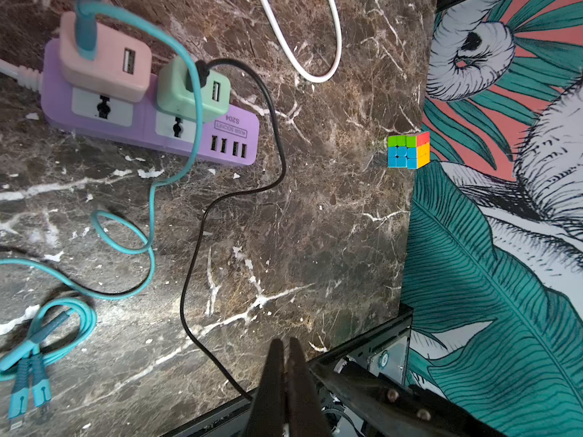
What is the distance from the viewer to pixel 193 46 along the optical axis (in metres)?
0.22

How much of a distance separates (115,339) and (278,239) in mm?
189

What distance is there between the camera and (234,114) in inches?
8.86

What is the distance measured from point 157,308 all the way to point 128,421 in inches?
3.89

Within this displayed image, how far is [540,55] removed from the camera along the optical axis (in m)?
0.49

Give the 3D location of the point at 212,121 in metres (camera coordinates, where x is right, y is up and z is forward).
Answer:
(-0.070, 0.080, 0.213)

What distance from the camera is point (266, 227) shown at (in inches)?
12.00

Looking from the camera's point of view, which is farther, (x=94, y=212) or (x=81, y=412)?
(x=81, y=412)

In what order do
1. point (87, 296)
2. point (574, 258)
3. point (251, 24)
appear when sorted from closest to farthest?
1. point (87, 296)
2. point (251, 24)
3. point (574, 258)

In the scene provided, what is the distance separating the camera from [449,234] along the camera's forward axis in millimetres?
591

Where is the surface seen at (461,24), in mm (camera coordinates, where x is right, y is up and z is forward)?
(404, 435, 584)

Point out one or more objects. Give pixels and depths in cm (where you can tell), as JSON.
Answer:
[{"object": "green adapter", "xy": [177, 93], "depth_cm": 15.0}, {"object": "pink adapter", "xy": [104, 68], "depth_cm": 12.4}, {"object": "black cable", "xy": [199, 241]}]

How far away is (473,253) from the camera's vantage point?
55.7cm

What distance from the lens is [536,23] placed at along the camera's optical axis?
1.608 ft

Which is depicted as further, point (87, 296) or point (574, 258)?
point (574, 258)

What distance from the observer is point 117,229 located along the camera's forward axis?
0.20m

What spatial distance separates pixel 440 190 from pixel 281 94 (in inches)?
19.44

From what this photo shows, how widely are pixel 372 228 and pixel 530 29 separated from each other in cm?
49.7
